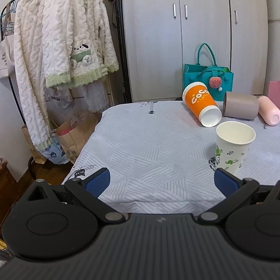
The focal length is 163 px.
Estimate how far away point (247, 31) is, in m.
0.885
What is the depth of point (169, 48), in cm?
94.3
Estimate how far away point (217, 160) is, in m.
0.277
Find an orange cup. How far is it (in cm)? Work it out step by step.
Location: (201, 105)
Edge pixels: (191, 111), (213, 98)
Size in the image = sqrt((213 - 191)**2 + (111 - 98)**2) = 26 px
True size ~ 7.1 cm
Distance = focal length * true size / size in the image = 163 * 7.1 / 26 = 44.5 cm
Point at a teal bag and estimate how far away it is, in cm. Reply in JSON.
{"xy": [208, 79], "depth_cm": 85.3}
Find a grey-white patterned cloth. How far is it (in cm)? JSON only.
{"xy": [158, 145], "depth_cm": 35.8}
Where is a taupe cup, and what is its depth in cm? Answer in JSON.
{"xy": [241, 104], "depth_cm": 41.7}
